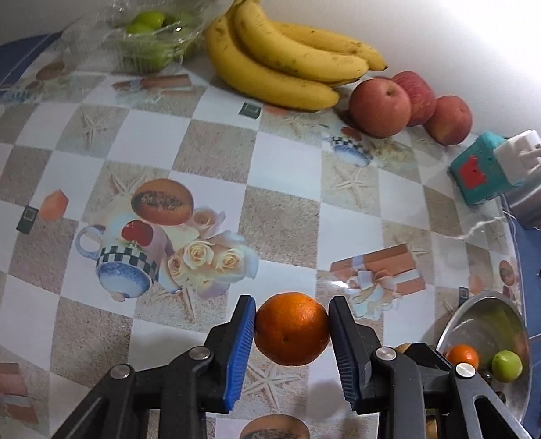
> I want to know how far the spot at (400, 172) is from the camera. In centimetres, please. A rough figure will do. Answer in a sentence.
From the viewpoint of this photo, the spot at (400, 172) is 29 centimetres away.
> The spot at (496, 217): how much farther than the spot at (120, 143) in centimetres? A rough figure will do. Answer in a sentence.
The range offset of the spot at (496, 217) beyond the spot at (120, 143) is 10 centimetres.
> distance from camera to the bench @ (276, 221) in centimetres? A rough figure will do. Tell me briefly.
From the lens, the bench @ (276, 221) is about 22 centimetres away.
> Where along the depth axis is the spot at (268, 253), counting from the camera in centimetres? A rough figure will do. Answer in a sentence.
From the look of it, the spot at (268, 253) is 21 centimetres from the camera.
